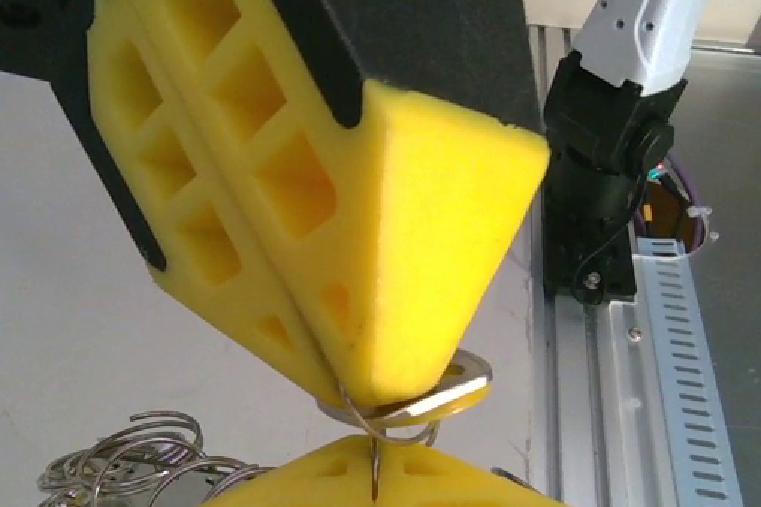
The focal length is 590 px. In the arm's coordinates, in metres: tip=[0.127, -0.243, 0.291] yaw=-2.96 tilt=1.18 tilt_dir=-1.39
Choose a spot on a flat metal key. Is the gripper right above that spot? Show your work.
Flat metal key: at (431, 395)
Going straight down, the gripper lands at: (378, 467)
Offset right in the image ≈ 0.007 m
Offset up in the image ≈ 0.000 m
Image right, in the arm's axes = (cos(yaw), sin(yaw)) = (cos(-2.96), sin(-2.96)) = (-0.984, -0.181)
Image up, in the arm's axes = (-sin(yaw), cos(yaw)) = (0.181, -0.984)
Move = offset right × image right + offset up × image up = 0.007 × (-0.984, -0.181) + 0.000 × (0.181, -0.984) = (-0.007, -0.001) m
Goal = tip + move = (0.127, -0.243) + (-0.007, -0.001) = (0.120, -0.244) m
Distance to move = √((-0.007)² + (-0.001)²) = 0.007 m
Lined up (within 0.02 m)? 0.007 < 0.02, so yes
